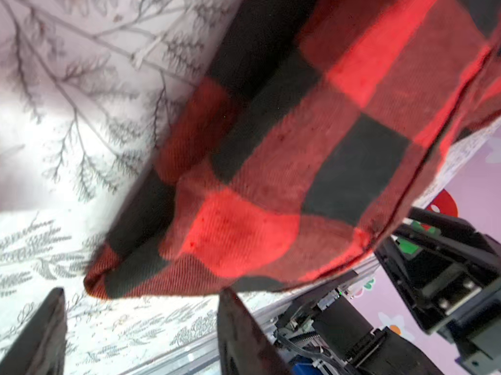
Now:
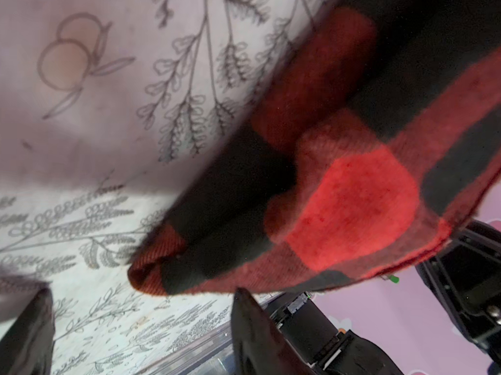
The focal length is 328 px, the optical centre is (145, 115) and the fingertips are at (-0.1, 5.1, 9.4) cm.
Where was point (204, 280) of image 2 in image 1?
[132, 288]
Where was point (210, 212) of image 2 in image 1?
[134, 234]
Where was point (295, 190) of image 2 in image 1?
[175, 221]
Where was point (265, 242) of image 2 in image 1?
[162, 260]
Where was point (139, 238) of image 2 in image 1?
[87, 255]
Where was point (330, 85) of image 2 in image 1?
[202, 136]
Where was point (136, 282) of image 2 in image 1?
[89, 289]
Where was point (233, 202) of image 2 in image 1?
[147, 227]
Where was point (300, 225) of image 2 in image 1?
[189, 245]
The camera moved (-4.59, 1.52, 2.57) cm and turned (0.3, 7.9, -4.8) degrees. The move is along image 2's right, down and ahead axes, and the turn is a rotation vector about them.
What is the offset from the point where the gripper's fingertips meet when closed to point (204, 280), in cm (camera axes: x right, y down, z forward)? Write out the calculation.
In image 1: (132, 288)
Lens distortion: small
Without the rotation = (132, 288) rotated by (-0.3, -7.9, 4.8) degrees = (71, 290)
Disparity in x = 71 - 204 = -133 px
Pixels from centre = 71 - 145 = -74 px
Depth = (focal length * move right - pixels from centre * move ahead) / disparity = (328 * (-4.59) - (-74) * 2.57) / (-133) = (-1505.52 - (-190.18)) / (-133) = -1315.34 / (-133) = 9.9 cm
Right of the camera ≈ 1.8 cm
Down from the camera ≈ 4.7 cm
From the fingertips = (right, down, depth) - fingertips = (1.8, 4.7, 9.9) - (-0.1, 5.1, 9.4) = (1.9, -0.4, 0.5) cm
Between the fingers? maybe
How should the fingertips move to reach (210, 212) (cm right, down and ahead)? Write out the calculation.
In image 1: (134, 234)
Lens distortion: small
Without the rotation = (134, 234) rotated by (-0.3, -7.9, 4.8) degrees = (78, 235)
Disparity in x = 78 - 210 = -132 px
Pixels from centre = 78 - 145 = -67 px
Depth = (focal length * move right - pixels from centre * move ahead) / disparity = (328 * (-4.59) - (-67) * 2.57) / (-132) = (-1505.52 - (-172.19)) / (-132) = -1333.33 / (-132) = 10.1 cm
Right of the camera ≈ 2.0 cm
Down from the camera ≈ 2.8 cm
From the fingertips = (right, down, depth) - fingertips = (2.0, 2.8, 10.1) - (-0.1, 5.1, 9.4) = (2.1, -2.3, 0.7) cm
Between the fingers? no
